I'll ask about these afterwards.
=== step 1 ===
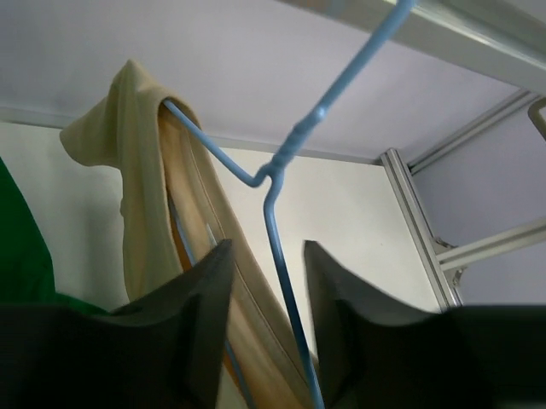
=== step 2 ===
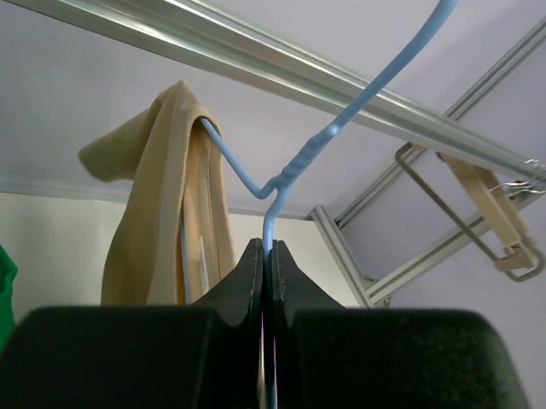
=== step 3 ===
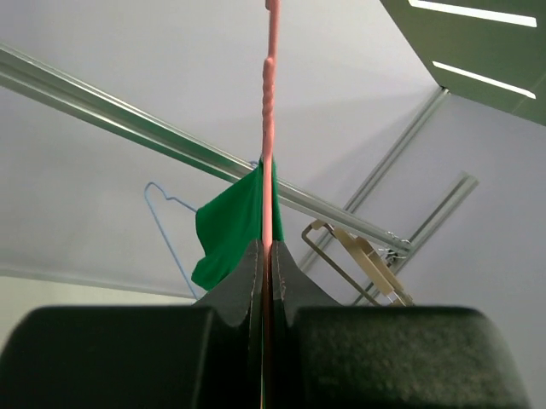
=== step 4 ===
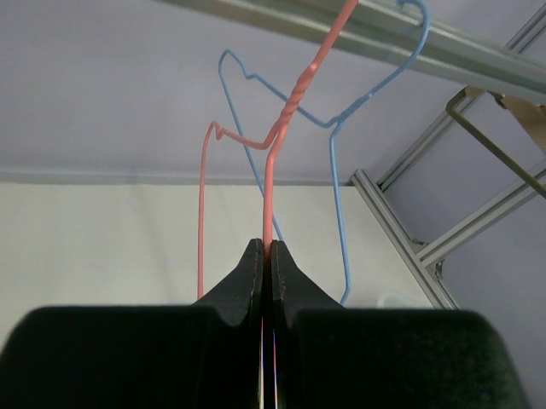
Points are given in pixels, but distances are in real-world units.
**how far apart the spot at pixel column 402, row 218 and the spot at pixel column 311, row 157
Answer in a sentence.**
A string stretched from the spot at pixel column 402, row 218 to the spot at pixel column 311, row 157 would measure 37.6 cm.

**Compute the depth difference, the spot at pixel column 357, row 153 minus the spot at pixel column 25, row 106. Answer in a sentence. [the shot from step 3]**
Compared with the spot at pixel column 25, row 106, the spot at pixel column 357, row 153 is farther from the lens by 46.0 cm.

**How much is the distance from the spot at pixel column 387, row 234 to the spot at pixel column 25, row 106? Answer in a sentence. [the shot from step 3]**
distance from the spot at pixel column 387, row 234 to the spot at pixel column 25, row 106 is roughly 73.9 cm

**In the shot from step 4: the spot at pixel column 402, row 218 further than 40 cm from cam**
Yes.

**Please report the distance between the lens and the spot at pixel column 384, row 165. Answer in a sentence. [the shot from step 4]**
The depth of the spot at pixel column 384, row 165 is 101.0 cm.

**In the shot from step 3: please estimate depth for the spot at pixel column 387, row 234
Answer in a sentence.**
The estimated depth of the spot at pixel column 387, row 234 from the camera is 74.3 cm.

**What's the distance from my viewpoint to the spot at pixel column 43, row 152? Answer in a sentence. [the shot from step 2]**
The estimated depth of the spot at pixel column 43, row 152 from the camera is 58.1 cm.

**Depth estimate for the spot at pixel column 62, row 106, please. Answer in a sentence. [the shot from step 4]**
Looking through the camera, the spot at pixel column 62, row 106 is about 52.3 cm away.

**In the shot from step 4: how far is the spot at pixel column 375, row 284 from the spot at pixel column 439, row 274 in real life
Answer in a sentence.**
Measured point to point, the spot at pixel column 439, row 274 and the spot at pixel column 375, row 284 are 17.8 cm apart.

